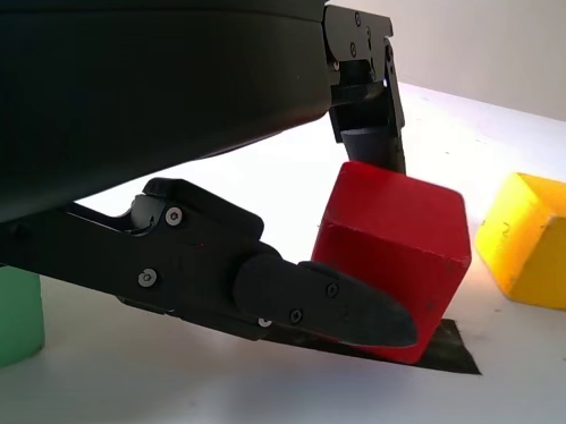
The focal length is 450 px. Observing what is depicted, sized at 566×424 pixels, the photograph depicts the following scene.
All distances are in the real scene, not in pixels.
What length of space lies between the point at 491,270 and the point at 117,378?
0.583 ft

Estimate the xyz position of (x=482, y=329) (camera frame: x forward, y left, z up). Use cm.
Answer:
(18.3, -8.4, -4.9)

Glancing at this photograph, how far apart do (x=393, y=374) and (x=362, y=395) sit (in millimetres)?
15

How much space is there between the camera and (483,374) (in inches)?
6.35

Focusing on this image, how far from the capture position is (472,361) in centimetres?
16.6

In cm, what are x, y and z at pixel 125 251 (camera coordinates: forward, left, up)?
(8.1, 2.8, -0.7)

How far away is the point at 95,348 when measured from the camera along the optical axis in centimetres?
13.8

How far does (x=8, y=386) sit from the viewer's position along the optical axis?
0.395 ft

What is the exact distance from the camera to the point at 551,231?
7.25 inches

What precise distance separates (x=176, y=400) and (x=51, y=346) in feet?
0.14

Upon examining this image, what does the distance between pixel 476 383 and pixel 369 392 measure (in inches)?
1.70

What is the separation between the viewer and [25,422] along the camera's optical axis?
4.43 inches

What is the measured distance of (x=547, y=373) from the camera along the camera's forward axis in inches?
6.60

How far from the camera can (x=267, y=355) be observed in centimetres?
15.1

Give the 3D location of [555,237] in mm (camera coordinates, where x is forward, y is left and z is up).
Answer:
(185, -116, -11)

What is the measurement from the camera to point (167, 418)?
122 millimetres

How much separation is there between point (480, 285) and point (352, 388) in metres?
0.10
